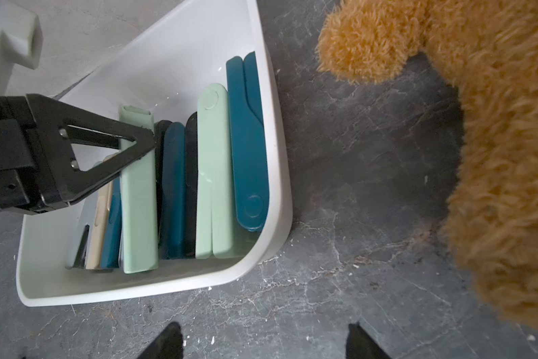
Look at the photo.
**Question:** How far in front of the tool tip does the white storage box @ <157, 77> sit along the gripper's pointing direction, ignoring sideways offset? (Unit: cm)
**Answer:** 25 cm

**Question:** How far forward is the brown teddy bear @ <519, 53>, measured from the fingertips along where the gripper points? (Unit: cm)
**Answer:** 6 cm

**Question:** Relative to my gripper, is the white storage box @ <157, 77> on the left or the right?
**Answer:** left

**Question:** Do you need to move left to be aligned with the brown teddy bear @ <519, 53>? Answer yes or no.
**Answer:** no

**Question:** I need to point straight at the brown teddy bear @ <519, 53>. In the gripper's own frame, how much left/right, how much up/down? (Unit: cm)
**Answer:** right 11 cm, then up 10 cm

